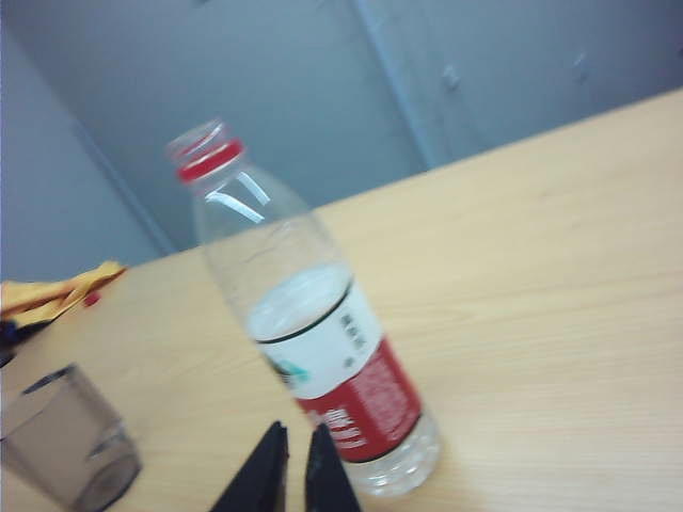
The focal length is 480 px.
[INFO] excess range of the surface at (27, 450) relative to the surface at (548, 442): 8.5 cm
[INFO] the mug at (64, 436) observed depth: 36.8 cm
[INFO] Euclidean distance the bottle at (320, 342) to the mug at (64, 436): 26.2 cm
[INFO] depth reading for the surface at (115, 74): 224.0 cm
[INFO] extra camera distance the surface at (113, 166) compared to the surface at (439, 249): 205.4 cm
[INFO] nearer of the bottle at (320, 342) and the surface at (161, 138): The bottle at (320, 342)
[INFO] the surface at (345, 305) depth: 23.5 cm
